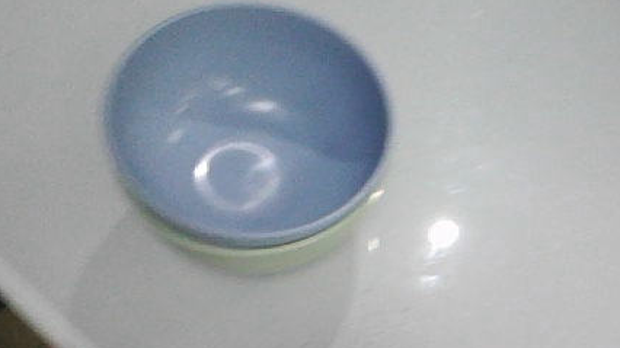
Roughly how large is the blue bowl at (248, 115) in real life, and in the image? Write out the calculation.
Actual span ≈ 12.9 cm
Opposite edges: (109, 99), (381, 154)
Apparent span = √((381 - 109)² + (154 - 99)²) = 278 px
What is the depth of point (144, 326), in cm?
35.8
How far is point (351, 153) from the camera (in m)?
0.379
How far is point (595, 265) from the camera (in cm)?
40.1
